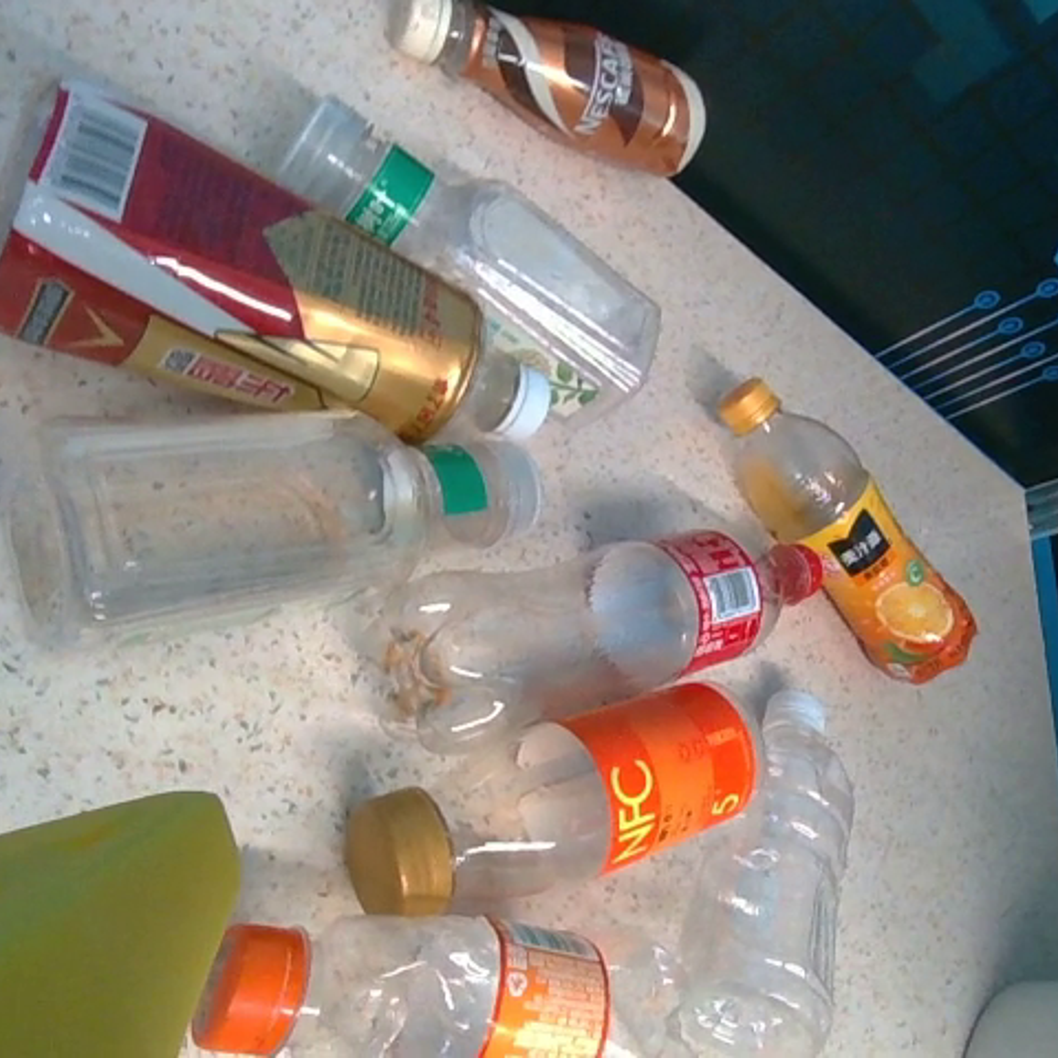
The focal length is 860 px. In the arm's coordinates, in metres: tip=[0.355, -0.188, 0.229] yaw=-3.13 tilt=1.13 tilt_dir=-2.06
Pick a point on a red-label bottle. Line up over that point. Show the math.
Red-label bottle: pixel (602, 629)
Going straight down, the gripper lands at: (95, 890)
Error right in the image ≈ 0.137 m
Error up in the image ≈ 0.096 m
Image right, in the arm's axes = (cos(yaw), sin(yaw)) = (cos(-3.13), sin(-3.13)) = (-1.000, -0.012)
Image up, in the arm's axes = (-sin(yaw), cos(yaw)) = (0.012, -1.000)
Move = error right × image right + error up × image up = 0.137 × (-1.000, -0.012) + 0.096 × (0.012, -1.000) = (-0.136, -0.098) m
New position = tip + move = (0.355, -0.188) + (-0.136, -0.098) = (0.219, -0.286) m
Length of the move = √((-0.136)² + (-0.098)²) = 0.168 m
Lined up before the move (within 0.02 m)? 0.168 ≥ 0.02, so no
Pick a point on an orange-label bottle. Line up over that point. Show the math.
Orange-label bottle: pixel (635, 799)
Going straight down, the gripper lands at: (95, 890)
Error right in the image ≈ 0.144 m
Error up in the image ≈ 0.033 m
Image right, in the arm's axes = (cos(yaw), sin(yaw)) = (cos(-3.13), sin(-3.13)) = (-1.000, -0.012)
Image up, in the arm's axes = (-sin(yaw), cos(yaw)) = (0.012, -1.000)
Move = error right × image right + error up × image up = 0.144 × (-1.000, -0.012) + 0.033 × (0.012, -1.000) = (-0.144, -0.035) m
New position = tip + move = (0.355, -0.188) + (-0.144, -0.035) = (0.211, -0.223) m
Length of the move = √((-0.144)² + (-0.035)²) = 0.148 m
Lined up before the move (within 0.02 m)? 0.148 ≥ 0.02, so no
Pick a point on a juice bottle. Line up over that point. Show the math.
Juice bottle: pixel (856, 552)
Going straight down, the gripper lands at: (95, 890)
Error right in the image ≈ 0.313 m
Error up in the image ≈ 0.181 m
Image right, in the arm's axes = (cos(yaw), sin(yaw)) = (cos(-3.13), sin(-3.13)) = (-1.000, -0.012)
Image up, in the arm's axes = (-sin(yaw), cos(yaw)) = (0.012, -1.000)
Move = error right × image right + error up × image up = 0.313 × (-1.000, -0.012) + 0.181 × (0.012, -1.000) = (-0.311, -0.185) m
New position = tip + move = (0.355, -0.188) + (-0.311, -0.185) = (0.044, -0.373) m
Length of the move = √((-0.311)² + (-0.185)²) = 0.362 m
Lined up before the move (within 0.02 m)? 0.362 ≥ 0.02, so no
